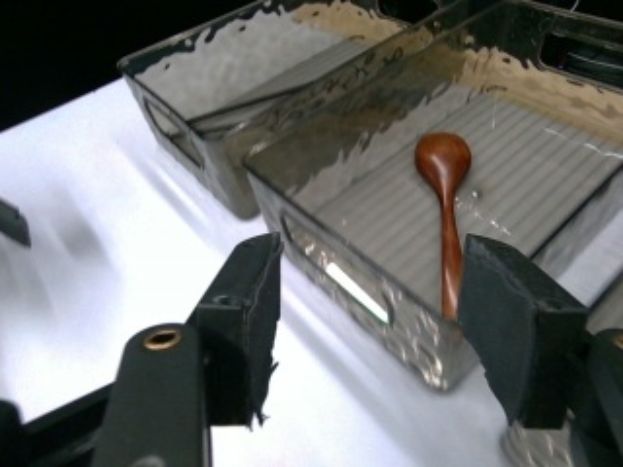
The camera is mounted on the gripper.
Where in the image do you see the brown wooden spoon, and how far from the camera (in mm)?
(442, 195), 289 millimeters
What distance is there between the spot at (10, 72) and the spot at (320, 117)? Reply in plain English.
The real-world distance between the spot at (10, 72) and the spot at (320, 117) is approximately 493 millimeters.
